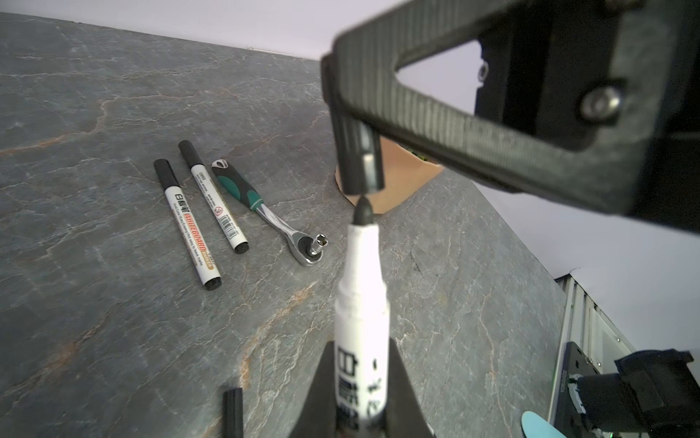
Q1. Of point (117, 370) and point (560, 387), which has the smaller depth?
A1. point (117, 370)

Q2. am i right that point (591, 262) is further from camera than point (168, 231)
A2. yes

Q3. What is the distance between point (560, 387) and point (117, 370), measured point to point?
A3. around 0.528 meters

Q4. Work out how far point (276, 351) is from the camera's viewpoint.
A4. around 0.219 meters

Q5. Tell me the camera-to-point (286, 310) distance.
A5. around 0.240 meters

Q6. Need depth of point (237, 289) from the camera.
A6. around 0.229 meters

